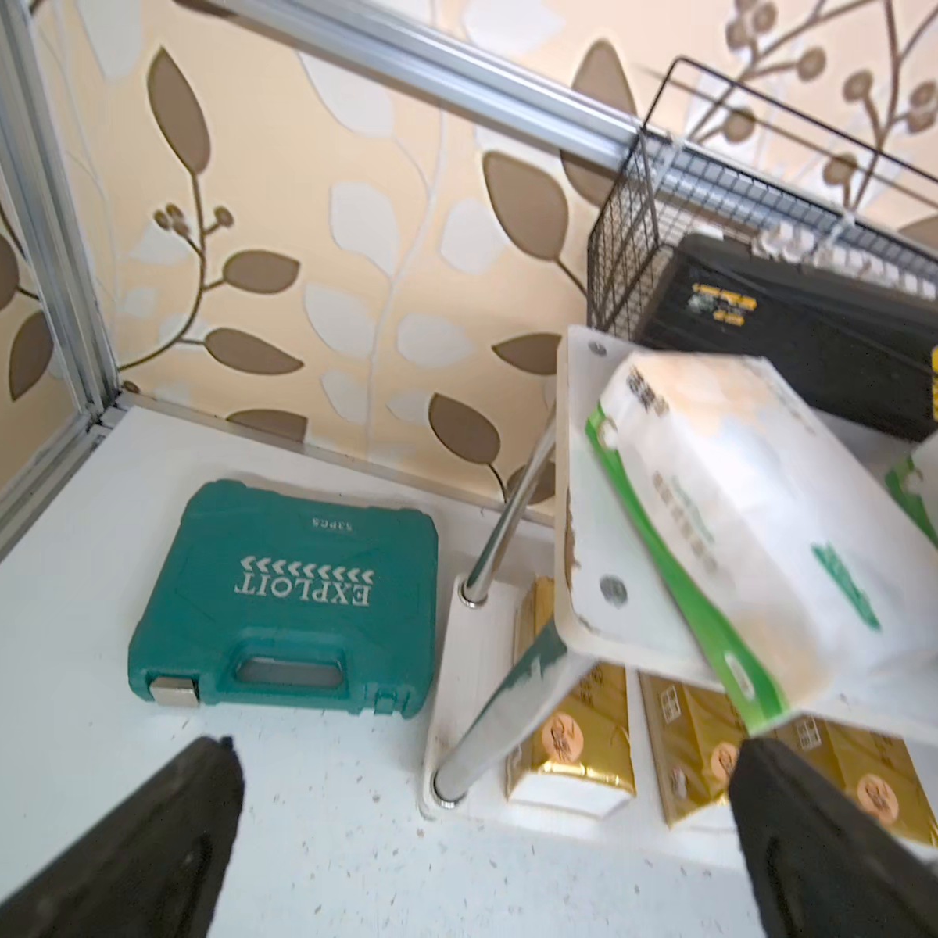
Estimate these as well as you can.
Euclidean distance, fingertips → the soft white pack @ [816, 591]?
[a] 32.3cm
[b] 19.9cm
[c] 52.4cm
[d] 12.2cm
d
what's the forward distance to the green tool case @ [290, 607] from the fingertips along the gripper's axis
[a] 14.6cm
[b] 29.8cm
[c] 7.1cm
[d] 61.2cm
b
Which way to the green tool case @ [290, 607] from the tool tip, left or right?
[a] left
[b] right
a
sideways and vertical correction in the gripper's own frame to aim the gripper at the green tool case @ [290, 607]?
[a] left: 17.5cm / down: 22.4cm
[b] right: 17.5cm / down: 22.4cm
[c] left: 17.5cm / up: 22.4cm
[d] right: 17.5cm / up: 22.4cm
a
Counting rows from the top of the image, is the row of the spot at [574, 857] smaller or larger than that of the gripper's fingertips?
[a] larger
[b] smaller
a
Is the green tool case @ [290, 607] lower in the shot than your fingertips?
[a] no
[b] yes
a
